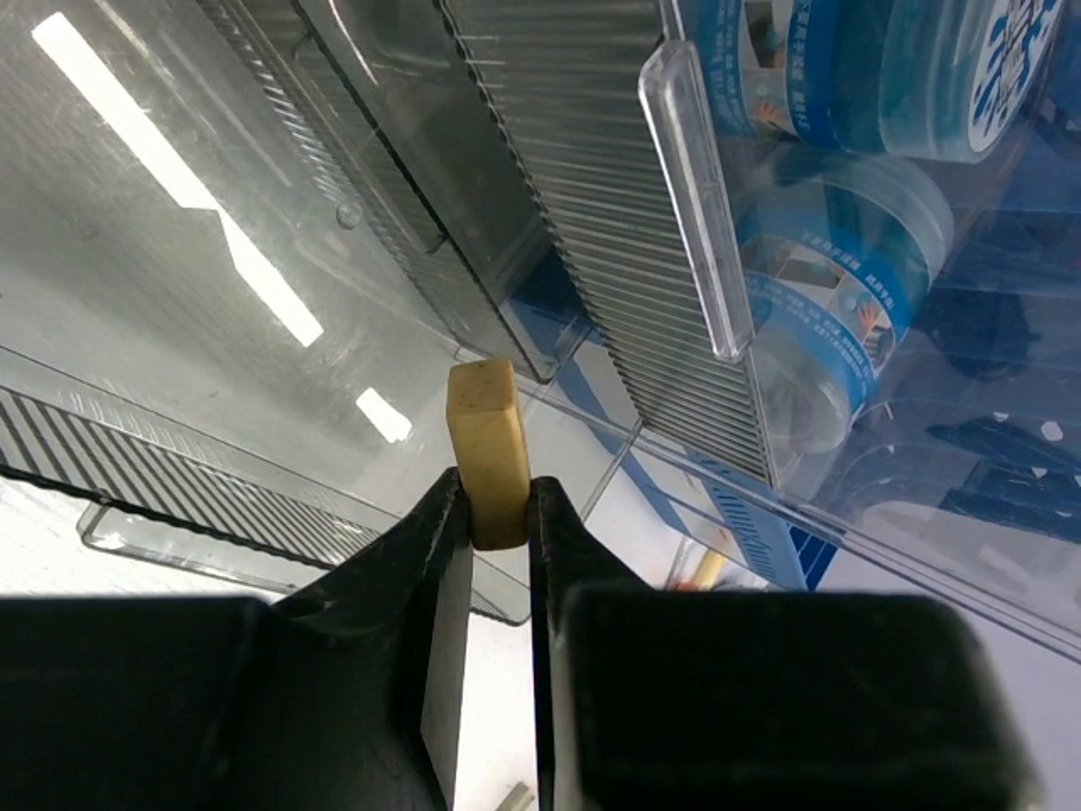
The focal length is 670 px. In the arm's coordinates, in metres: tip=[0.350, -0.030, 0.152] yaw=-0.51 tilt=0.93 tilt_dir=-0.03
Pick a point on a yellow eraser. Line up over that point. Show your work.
Yellow eraser: at (482, 397)
Spot straight below the gripper: (218, 339)
Gap right in the picture ≈ -0.012 m, after correcting for the viewing angle (in raw pixels, the point is right of the landing spot)
Gap up in the picture ≈ 0.030 m, after correcting for the viewing angle (in raw pixels, the point is below the landing spot)
Picture right, in the arm's axes = (cos(yaw), sin(yaw)) = (cos(-0.51), sin(-0.51)) = (0.873, -0.488)
Picture up, in the arm's axes = (-sin(yaw), cos(yaw)) = (0.488, 0.873)
Move = gap right × picture right + gap up × picture up = -0.012 × (0.873, -0.488) + 0.030 × (0.488, 0.873) = (0.004, 0.032) m
New position = tip + move = (0.350, -0.030) + (0.004, 0.032) = (0.354, 0.002) m
Length of the move = √(0.004² + 0.032²) = 0.032 m
Already lined up (within 0.02 m)? 0.032 ≥ 0.02, so no
